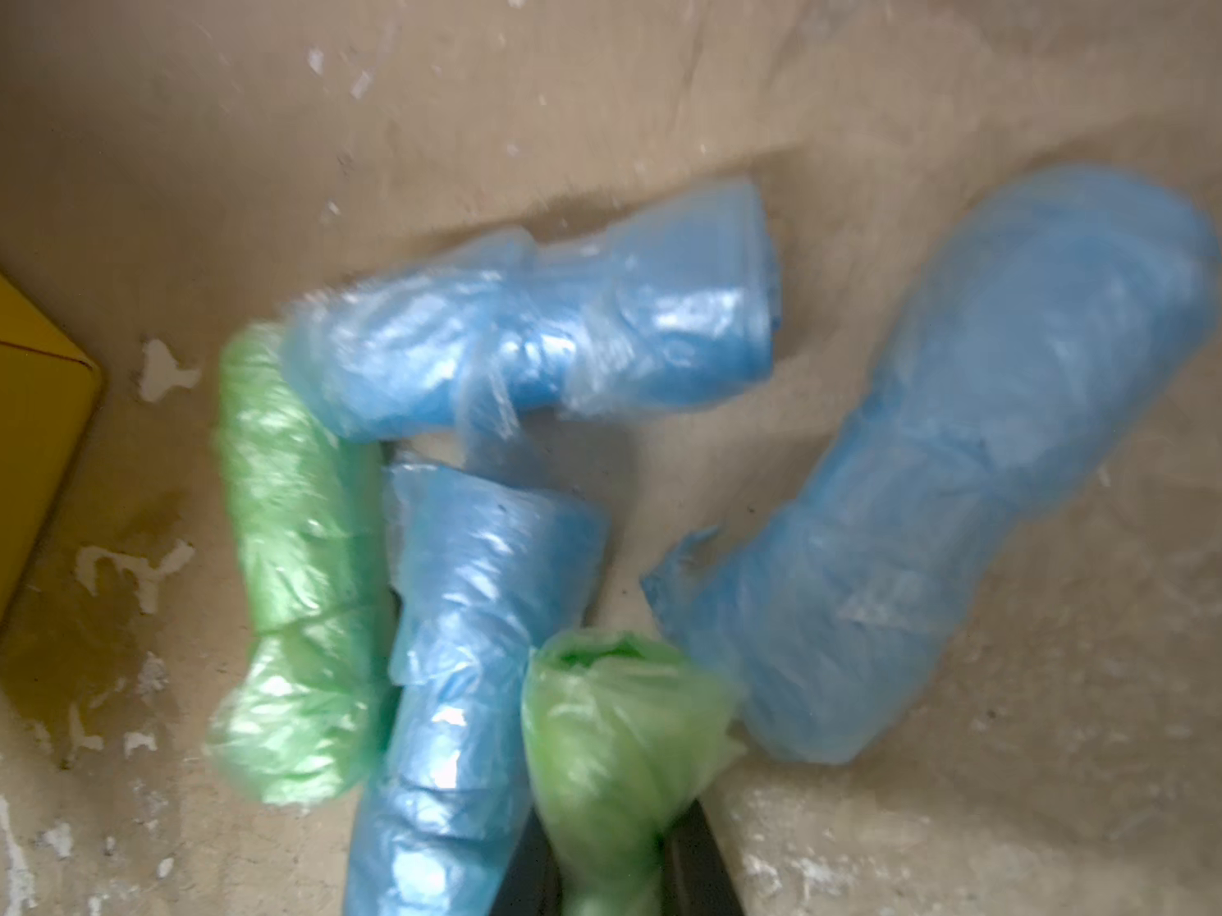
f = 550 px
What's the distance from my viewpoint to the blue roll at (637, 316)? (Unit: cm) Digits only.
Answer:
10.4
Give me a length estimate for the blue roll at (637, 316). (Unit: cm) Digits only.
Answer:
10.4
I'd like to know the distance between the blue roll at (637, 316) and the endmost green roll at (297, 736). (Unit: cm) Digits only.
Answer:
11.5
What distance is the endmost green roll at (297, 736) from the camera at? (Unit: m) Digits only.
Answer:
0.126
